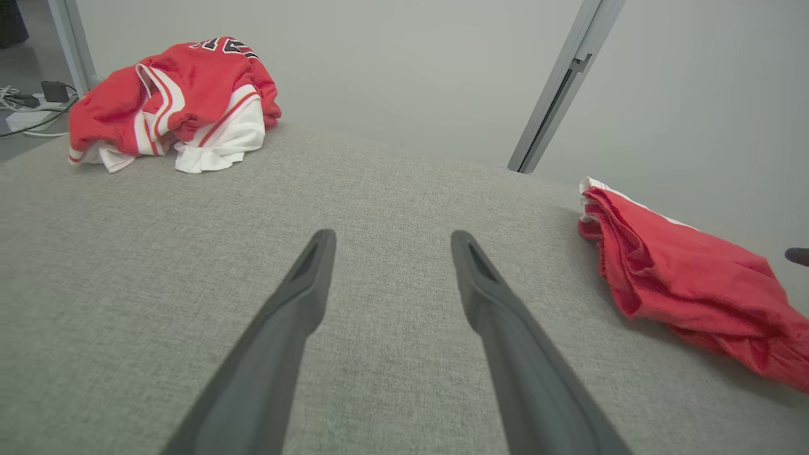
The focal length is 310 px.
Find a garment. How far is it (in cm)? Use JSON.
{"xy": [192, 98], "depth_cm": 29.1}
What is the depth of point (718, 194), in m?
0.700
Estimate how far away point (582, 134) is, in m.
0.654
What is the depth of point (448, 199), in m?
0.300
